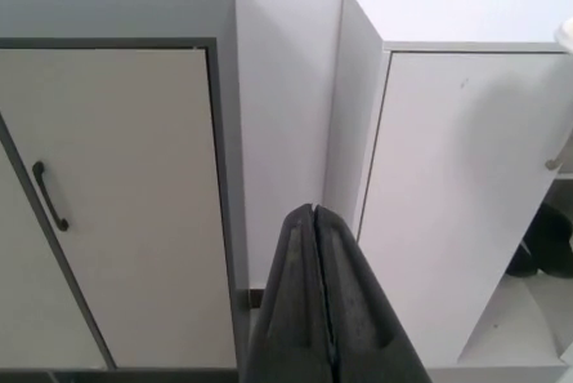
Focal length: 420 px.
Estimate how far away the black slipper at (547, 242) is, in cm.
82.0
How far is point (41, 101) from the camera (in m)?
0.47
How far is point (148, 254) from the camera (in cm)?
63.5
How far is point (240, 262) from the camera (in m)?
0.78
